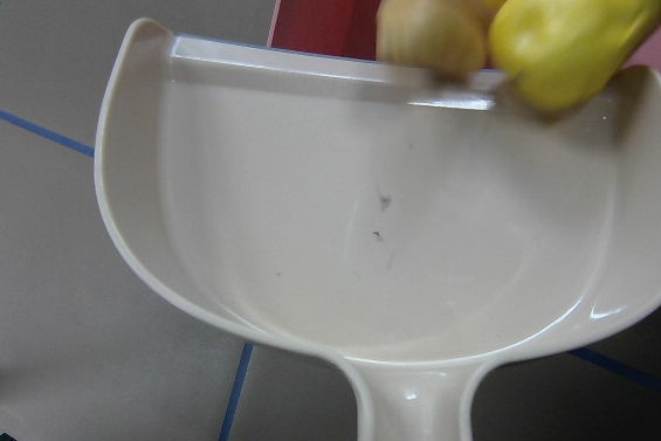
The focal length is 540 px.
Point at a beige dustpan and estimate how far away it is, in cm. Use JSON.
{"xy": [411, 243], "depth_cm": 24.0}
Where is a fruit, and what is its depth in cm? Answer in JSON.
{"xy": [573, 38], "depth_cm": 22.2}
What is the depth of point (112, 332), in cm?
61.2
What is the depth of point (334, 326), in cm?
22.0
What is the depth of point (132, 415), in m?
0.622
